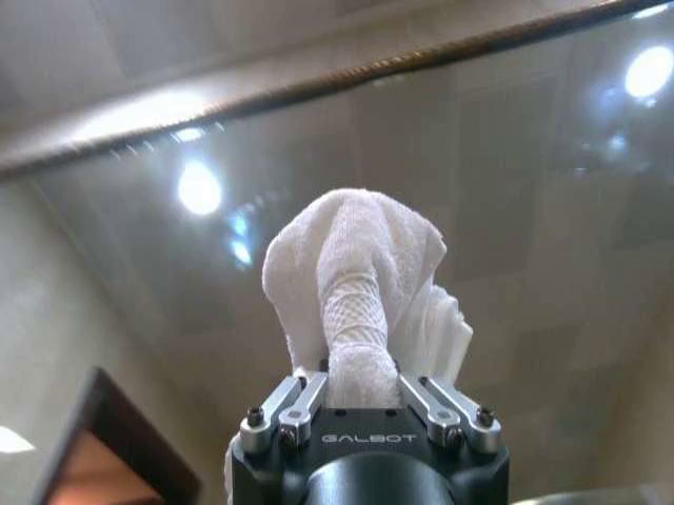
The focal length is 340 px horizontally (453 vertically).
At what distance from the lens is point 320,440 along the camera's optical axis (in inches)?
4.69

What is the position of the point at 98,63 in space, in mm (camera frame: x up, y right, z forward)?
(402, -672, 923)

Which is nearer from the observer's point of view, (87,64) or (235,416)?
(87,64)

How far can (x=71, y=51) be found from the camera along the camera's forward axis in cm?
90.4

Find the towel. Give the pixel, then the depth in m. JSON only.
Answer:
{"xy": [358, 278], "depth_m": 0.181}

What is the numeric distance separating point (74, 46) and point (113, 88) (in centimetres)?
10.8

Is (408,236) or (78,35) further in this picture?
(78,35)

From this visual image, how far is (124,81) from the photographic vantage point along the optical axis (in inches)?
37.18

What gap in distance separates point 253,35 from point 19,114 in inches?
28.06

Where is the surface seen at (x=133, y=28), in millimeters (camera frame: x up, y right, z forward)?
(454, -554, 886)

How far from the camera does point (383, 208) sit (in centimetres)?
20.9

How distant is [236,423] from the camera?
177.0 cm

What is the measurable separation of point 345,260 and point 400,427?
0.252 feet

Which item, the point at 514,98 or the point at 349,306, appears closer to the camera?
the point at 349,306

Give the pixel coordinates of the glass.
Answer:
(548, 210)

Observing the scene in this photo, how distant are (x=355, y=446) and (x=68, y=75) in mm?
1198

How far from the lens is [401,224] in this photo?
21.0 centimetres

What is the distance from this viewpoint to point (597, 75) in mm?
977

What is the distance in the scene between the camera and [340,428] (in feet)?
0.41
